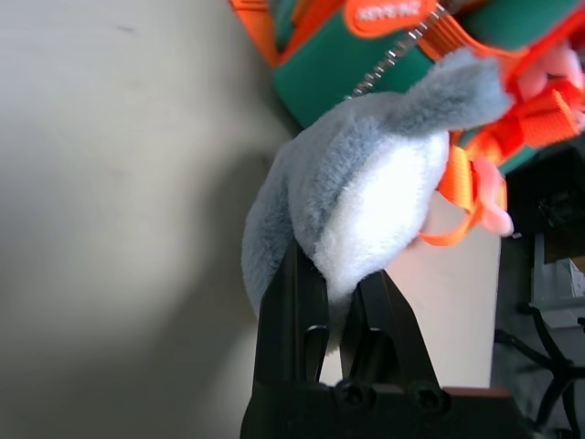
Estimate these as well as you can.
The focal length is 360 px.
What's the range from the camera to pixel 236,237?
=> 6.6 in.
From where the camera sits, does pixel 487,292 lie nearer than pixel 308,312? Reply YES or NO.
=> NO.
How far is pixel 284,307 from where the picture was taken?
=> 3.4 in.
How far is pixel 236,237 to pixel 308,312?
=> 3.5 in.
What distance is pixel 313,343 from the camera at?
=> 3.3 in.
How far does the camera sit from pixel 324,216?
=> 3.8 in.
Please report the distance between the lens and pixel 413,331.
=> 3.3 in.
